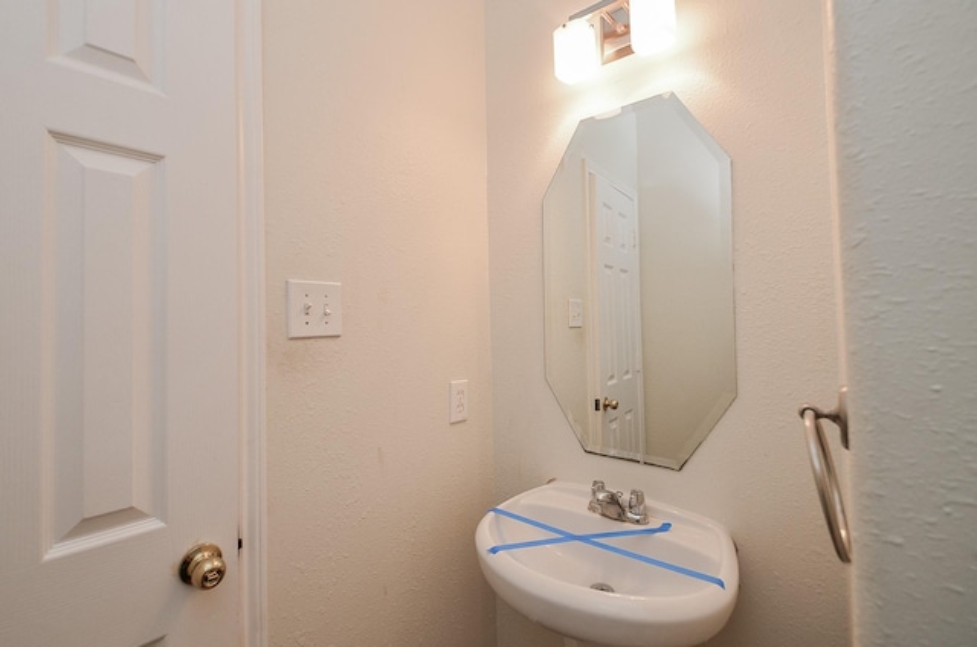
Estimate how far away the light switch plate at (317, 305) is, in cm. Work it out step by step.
Edge pixels: (314, 280), (314, 337)
Actual size ~ 12.3 cm
Apparent size = 337 - 280 = 57 px
Focal length ~ 400 px
Distance = focal length * actual size / apparent size = 400 * 12.3 / 57 = 86.3 cm
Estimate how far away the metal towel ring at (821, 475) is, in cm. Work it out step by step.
Edge pixels: (838, 392), (850, 559)
Actual size ~ 14.8 cm
Apparent size = sqrt((850 - 838)**2 + (559 - 392)**2) = 167 px
Distance = focal length * actual size / apparent size = 400 * 14.8 / 167 = 35.4 cm
